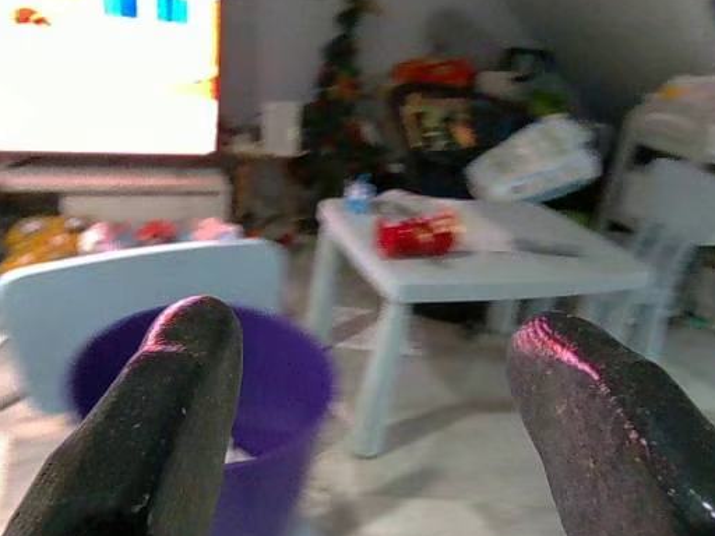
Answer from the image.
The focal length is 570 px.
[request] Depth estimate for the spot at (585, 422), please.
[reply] Roughly 7.7 cm
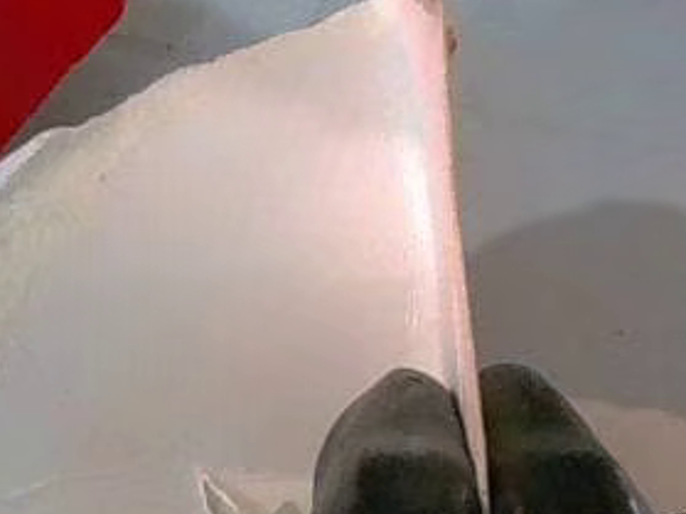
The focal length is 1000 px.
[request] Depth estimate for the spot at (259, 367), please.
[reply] Roughly 11.9 cm
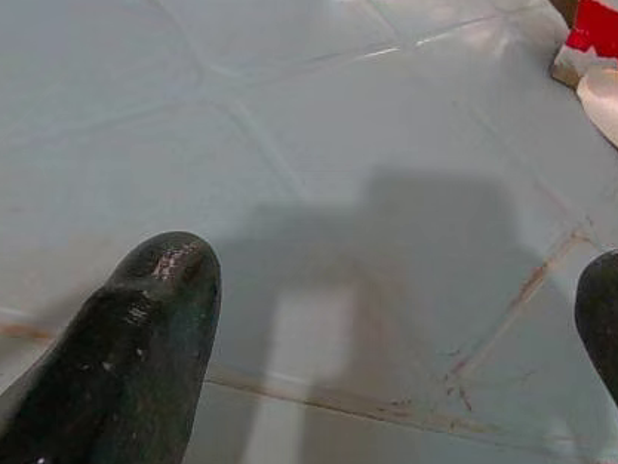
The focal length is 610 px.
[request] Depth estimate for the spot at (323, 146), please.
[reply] Roughly 19.5 cm
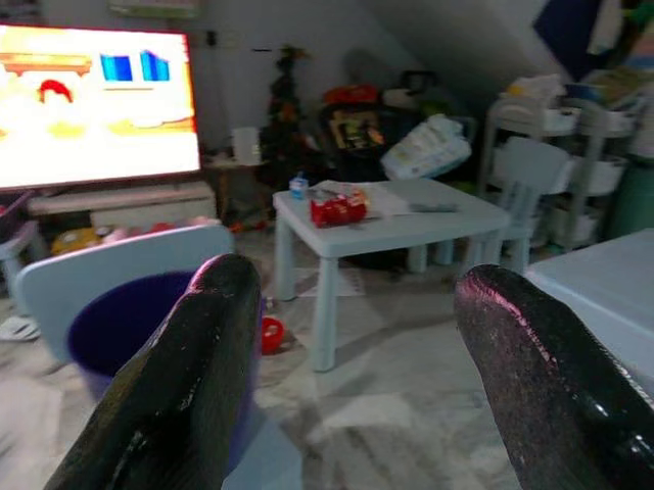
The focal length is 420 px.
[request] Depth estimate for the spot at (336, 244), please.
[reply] Roughly 112.9 cm
